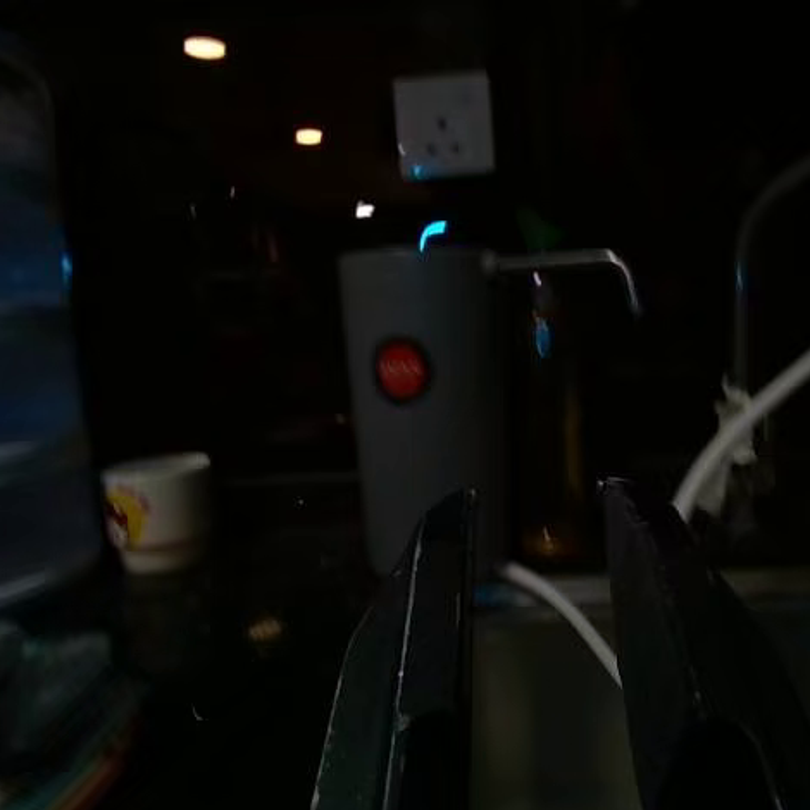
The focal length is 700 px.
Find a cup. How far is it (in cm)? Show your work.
Position in the image: (159, 495)
Edges: (154, 457), (164, 571)
Size in the image = sqrt((164 - 154)**2 + (571 - 457)**2) = 114 px
Real size ~ 9.8 cm
Depth = focal length * real size / size in the image = 700 * 9.8 / 114 = 60.2 cm
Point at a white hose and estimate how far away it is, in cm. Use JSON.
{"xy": [514, 573], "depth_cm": 55.0}
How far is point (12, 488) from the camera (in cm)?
49.6
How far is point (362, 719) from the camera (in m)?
0.065
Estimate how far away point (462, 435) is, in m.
0.510
